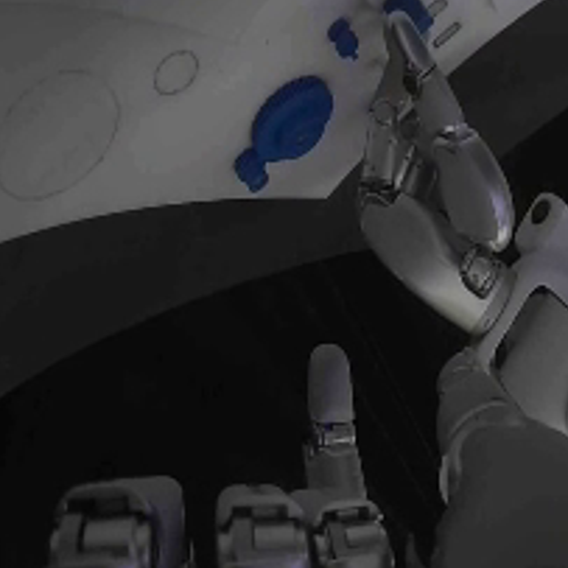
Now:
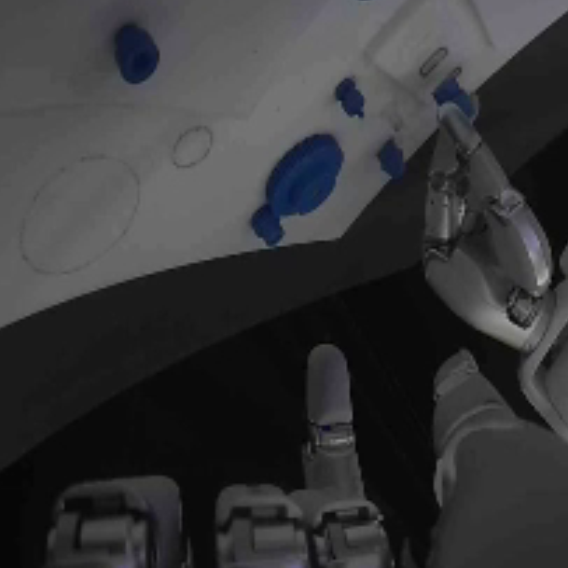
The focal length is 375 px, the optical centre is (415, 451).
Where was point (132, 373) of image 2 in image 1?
[107, 322]
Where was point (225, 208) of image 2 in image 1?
[208, 146]
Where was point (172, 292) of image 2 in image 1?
[149, 234]
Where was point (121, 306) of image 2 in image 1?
[96, 244]
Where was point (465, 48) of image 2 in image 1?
[465, 4]
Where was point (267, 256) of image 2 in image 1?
[250, 205]
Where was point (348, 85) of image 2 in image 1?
[342, 25]
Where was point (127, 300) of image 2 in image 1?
[102, 238]
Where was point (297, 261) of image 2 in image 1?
[282, 216]
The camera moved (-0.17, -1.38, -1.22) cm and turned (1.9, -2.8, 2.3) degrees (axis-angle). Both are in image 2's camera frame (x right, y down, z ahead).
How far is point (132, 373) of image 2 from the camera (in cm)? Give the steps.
Same point in image 1: (107, 322)
Lens distortion: too large to triangulate
Depth by eye ≈ 28.3 cm
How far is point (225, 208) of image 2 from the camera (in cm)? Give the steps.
Same point in image 1: (208, 146)
Lens distortion: too large to triangulate
Depth by eye ≈ 20.7 cm
